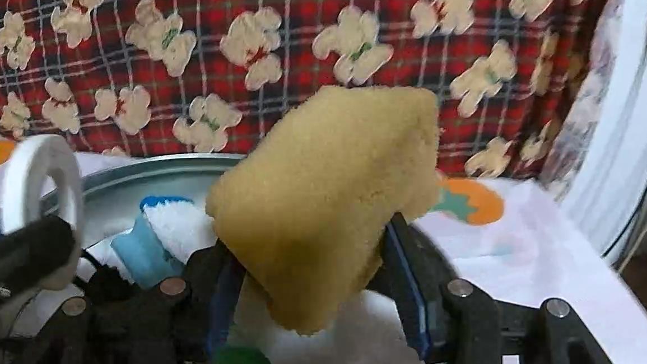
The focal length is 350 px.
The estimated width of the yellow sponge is 4.9 cm.
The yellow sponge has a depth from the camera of 9.0 cm.
